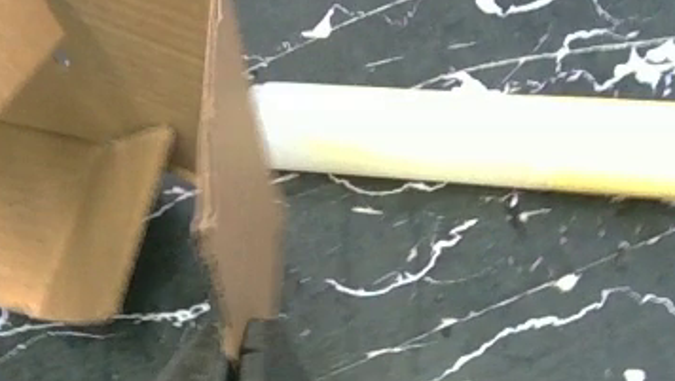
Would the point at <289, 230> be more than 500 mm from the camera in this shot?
No.
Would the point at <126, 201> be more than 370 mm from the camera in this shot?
No.
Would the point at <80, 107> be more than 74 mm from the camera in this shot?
Yes.
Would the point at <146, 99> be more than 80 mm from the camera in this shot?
Yes.
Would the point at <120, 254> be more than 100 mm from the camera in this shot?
Yes.
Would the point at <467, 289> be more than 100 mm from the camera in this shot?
Yes.
